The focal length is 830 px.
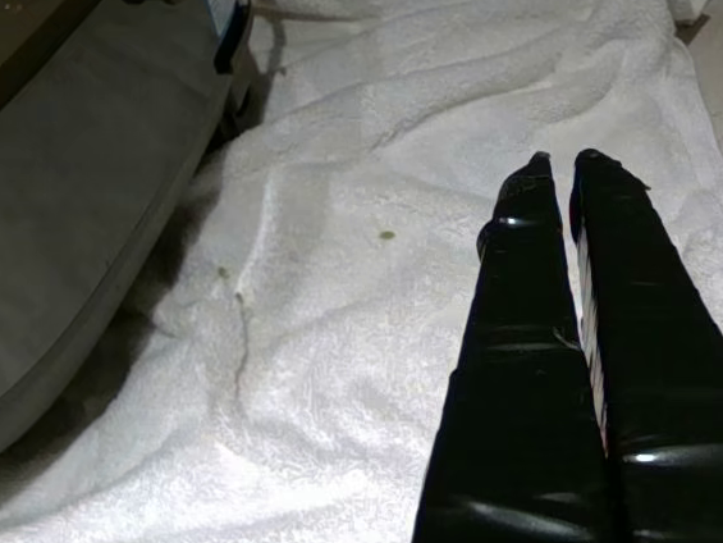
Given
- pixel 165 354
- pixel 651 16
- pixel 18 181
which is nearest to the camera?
pixel 18 181

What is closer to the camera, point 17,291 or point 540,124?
point 17,291

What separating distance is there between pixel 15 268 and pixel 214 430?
0.308ft

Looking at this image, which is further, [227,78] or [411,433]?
[227,78]

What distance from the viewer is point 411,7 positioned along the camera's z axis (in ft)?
1.687

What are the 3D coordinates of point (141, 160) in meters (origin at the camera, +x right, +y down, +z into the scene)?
(-0.090, -0.047, 0.367)

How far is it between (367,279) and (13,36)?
0.170 m

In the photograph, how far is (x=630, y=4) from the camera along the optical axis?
0.476 m

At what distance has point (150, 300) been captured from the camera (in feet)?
1.290

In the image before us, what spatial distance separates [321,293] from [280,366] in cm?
4.0

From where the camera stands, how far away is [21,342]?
0.315 m

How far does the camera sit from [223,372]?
359 mm

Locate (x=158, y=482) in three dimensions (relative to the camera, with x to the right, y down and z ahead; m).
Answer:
(-0.073, 0.077, 0.329)

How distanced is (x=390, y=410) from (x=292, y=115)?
0.618 ft

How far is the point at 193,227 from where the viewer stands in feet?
1.373

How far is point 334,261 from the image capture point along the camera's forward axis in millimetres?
389

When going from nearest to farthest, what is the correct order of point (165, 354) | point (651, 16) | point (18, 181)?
point (18, 181) < point (165, 354) < point (651, 16)

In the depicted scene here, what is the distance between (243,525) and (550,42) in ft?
1.021

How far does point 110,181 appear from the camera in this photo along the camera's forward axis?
34.9cm

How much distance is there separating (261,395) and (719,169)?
0.245 m

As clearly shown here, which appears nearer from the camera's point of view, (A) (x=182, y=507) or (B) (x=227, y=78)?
(A) (x=182, y=507)

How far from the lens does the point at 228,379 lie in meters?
0.357

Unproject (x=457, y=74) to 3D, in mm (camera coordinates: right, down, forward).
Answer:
(54, -111, 461)
